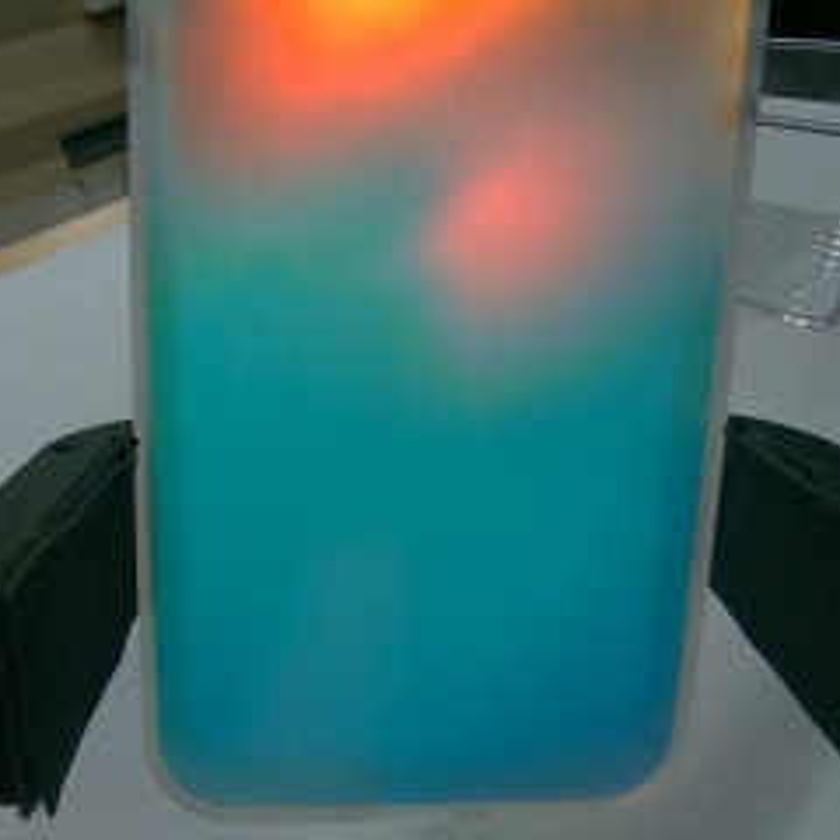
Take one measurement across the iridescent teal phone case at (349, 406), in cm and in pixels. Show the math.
Real size ~ 6.5 cm
Opposite edges: (138, 406), (708, 406)
Size in the image = 708 - 138 = 570 px
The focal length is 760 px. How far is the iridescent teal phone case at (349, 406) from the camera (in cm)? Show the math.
Distance from the camera = focal length * real size / size in the image = 760 * 6.5 / 570 = 8.7 cm
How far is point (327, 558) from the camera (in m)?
0.088
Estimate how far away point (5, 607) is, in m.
0.064
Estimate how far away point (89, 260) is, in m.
0.411
